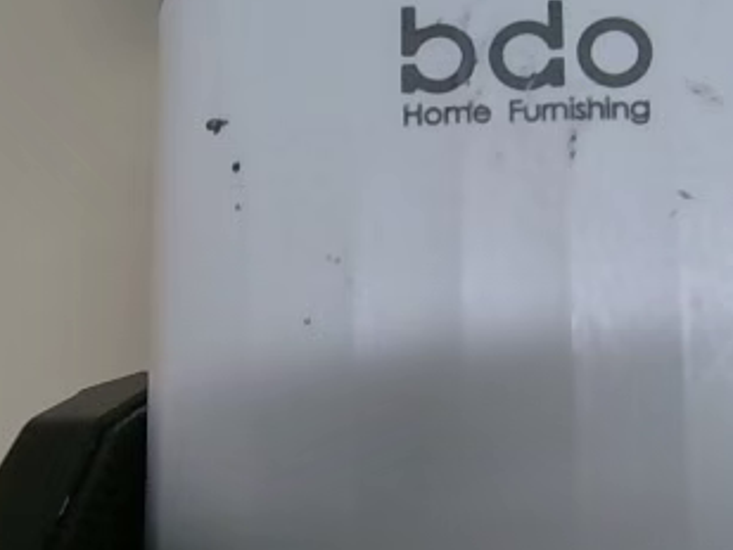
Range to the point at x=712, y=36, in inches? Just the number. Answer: 2.9
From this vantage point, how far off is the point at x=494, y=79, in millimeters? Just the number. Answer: 74
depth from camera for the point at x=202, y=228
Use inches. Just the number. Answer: 3.0
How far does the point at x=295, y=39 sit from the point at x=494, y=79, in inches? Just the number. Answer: 0.7
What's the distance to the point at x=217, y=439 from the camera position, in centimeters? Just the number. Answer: 7.0
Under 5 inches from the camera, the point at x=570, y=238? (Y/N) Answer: Y
